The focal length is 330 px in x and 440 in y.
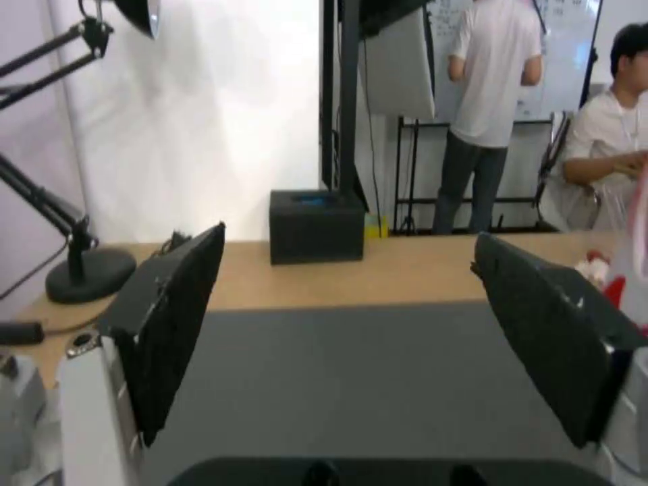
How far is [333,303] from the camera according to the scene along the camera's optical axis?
1.900 ft

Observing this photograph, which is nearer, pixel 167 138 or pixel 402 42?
pixel 167 138

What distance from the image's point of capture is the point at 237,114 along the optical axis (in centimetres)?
73.7

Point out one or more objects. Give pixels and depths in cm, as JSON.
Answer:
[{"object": "mat", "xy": [352, 379], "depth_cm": 43.4}]

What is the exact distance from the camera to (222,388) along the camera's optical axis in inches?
16.47

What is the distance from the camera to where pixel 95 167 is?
749 mm

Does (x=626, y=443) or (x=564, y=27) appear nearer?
(x=626, y=443)

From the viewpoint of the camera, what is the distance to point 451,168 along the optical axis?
2175 millimetres

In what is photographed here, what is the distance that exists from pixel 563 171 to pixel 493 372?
74.82 inches

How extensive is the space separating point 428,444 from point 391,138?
2.705 metres

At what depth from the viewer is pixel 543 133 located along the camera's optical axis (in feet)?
9.643

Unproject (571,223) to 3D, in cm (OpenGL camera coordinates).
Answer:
(143.8, 8.5, -188.1)

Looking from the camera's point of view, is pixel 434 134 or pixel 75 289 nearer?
pixel 75 289

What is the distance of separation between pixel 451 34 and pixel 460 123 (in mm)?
842

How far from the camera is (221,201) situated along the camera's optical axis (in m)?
0.781

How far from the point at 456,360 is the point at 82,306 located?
62.2cm

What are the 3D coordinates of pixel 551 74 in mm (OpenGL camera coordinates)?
(1980, 1091, -2813)

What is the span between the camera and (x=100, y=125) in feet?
2.389
